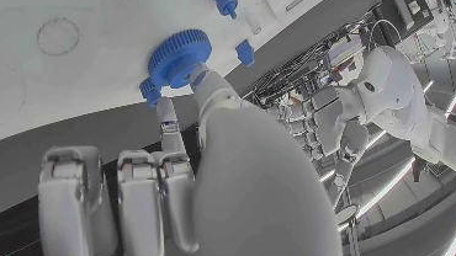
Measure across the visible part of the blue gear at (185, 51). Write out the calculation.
Actual span ≈ 5.6 cm
Edge pixels: (154, 84), (204, 33)
Apparent span = √((204 - 154)² + (84 - 33)²) = 71 px
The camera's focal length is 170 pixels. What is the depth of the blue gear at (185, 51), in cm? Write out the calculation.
Depth = focal length · actual span / apparent span = 170 · 5.6 / 71 = 13.4 cm
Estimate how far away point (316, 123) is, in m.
0.238
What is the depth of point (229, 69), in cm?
26.5
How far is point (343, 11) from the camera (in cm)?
26.5
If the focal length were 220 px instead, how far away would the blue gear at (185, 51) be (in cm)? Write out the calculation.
Depth = focal length · actual span / apparent span = 220 · 5.6 / 71 = 17.4 cm
